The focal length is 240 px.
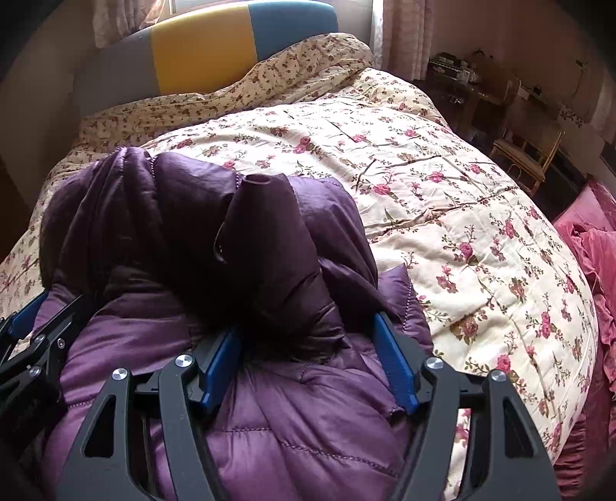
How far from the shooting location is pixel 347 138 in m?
0.297

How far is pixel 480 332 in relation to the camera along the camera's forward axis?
0.461ft

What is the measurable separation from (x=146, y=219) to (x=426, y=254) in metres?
0.203

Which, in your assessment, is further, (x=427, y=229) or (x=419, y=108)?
(x=419, y=108)

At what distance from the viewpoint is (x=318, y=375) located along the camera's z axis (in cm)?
9.4

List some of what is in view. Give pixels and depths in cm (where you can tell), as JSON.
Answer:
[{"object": "sleeve cuff", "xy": [258, 181], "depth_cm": 8.5}, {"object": "pink cloth", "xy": [589, 247]}]

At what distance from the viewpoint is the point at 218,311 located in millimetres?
109

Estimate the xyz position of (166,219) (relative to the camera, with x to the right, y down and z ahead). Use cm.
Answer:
(-6.8, -1.9, 9.9)

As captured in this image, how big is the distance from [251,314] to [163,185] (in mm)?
77

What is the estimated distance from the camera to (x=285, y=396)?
0.287ft

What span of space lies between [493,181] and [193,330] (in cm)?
39.7

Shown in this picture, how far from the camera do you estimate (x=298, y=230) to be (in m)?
0.095

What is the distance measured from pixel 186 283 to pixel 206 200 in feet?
0.142

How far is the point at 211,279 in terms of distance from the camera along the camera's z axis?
0.343 feet

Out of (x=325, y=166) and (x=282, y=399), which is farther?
(x=325, y=166)

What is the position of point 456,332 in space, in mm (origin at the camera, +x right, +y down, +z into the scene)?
(110, 55, 143)

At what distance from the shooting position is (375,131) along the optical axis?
31.4 centimetres

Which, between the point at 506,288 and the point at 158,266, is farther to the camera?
the point at 506,288
